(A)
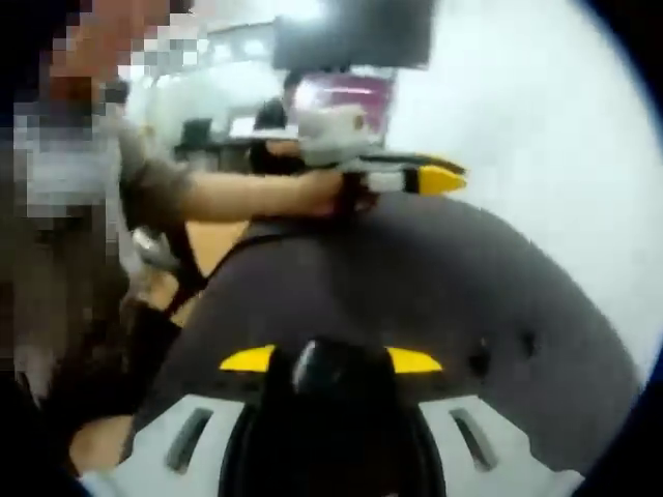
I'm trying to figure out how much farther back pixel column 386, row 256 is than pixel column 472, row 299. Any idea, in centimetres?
6 cm
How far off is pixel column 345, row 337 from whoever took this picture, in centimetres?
14 cm
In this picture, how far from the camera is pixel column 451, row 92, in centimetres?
81 cm
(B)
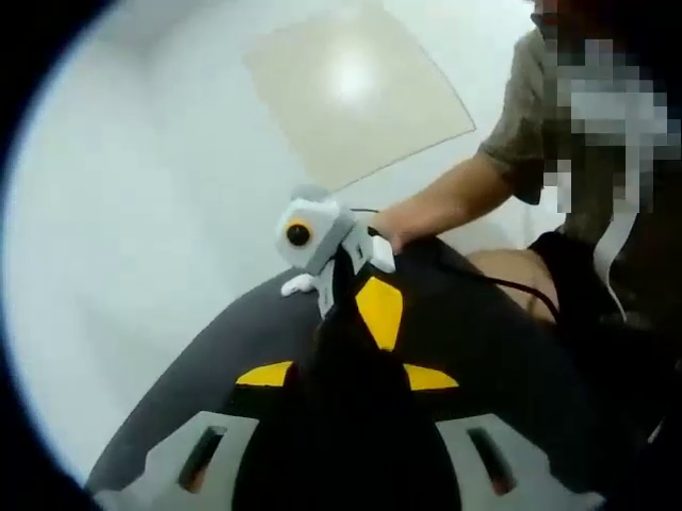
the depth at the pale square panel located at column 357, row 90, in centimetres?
57 cm
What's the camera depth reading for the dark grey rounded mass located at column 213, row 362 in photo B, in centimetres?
29 cm
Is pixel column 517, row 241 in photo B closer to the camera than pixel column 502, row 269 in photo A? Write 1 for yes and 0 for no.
0
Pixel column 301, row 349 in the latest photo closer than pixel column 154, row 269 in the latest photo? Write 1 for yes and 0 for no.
1
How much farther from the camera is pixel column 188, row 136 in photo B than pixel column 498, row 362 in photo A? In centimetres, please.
47 cm
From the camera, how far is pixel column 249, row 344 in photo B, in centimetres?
29 cm
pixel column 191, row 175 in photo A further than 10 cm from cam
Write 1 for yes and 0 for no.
1
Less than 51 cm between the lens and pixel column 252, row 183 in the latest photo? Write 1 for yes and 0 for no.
0
